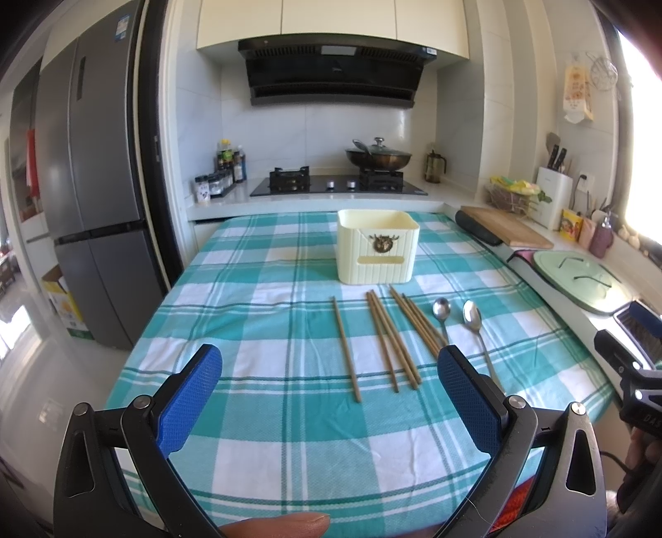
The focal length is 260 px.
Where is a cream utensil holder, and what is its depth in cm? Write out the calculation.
Location: (377, 241)
Opposite edges: (337, 246), (416, 247)
Size in pixels = sqrt((416 - 337)^2 + (247 - 246)^2) = 79 px
Actual size ≈ 15.6 cm
Depth = focal length * actual size / size in pixels = 260 * 15.6 / 79 = 51.3 cm
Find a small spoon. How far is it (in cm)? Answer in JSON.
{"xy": [442, 307], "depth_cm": 42.8}
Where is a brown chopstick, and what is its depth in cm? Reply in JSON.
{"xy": [343, 339], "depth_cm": 38.8}
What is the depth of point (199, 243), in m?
0.929
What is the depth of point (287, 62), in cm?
87.9
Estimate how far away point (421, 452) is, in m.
0.221
